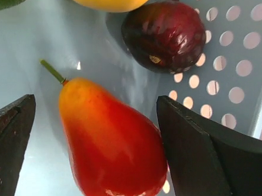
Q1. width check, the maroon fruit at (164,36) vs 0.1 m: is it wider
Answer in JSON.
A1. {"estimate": false}

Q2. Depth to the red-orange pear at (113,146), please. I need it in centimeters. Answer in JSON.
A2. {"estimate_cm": 10.8}

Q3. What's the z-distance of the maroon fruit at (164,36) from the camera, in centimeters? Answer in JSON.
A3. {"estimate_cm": 12.7}

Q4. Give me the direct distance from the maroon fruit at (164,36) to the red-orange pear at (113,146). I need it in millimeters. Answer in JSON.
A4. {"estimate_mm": 64}

